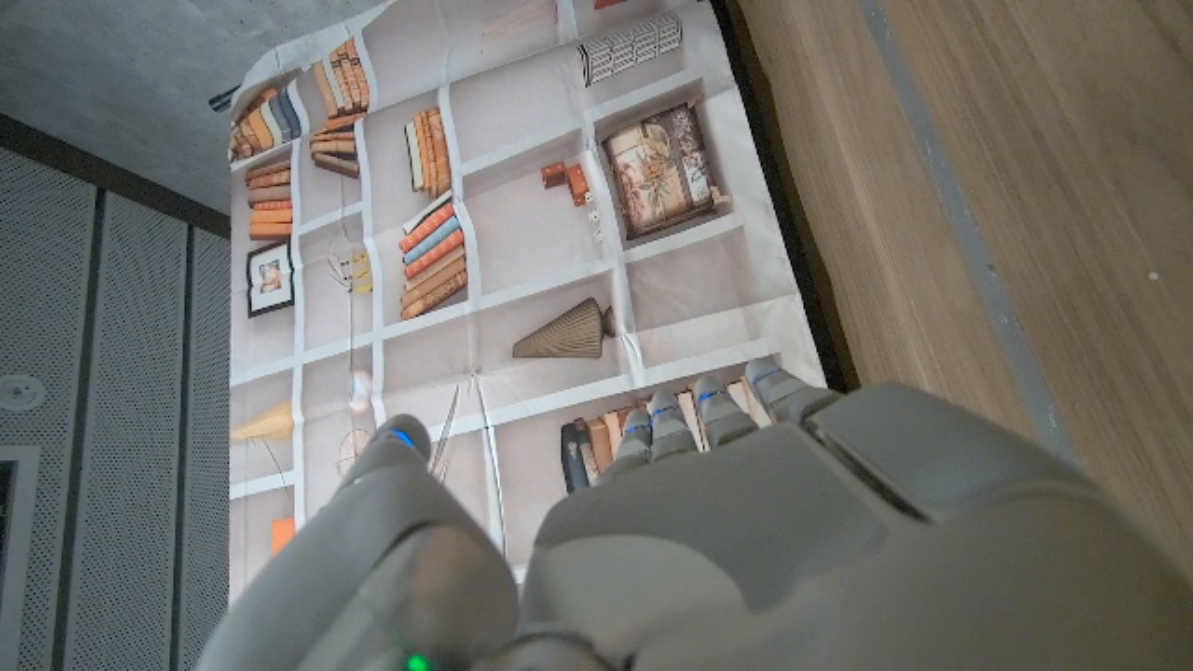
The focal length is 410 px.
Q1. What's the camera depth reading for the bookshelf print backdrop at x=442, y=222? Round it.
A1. 23 inches

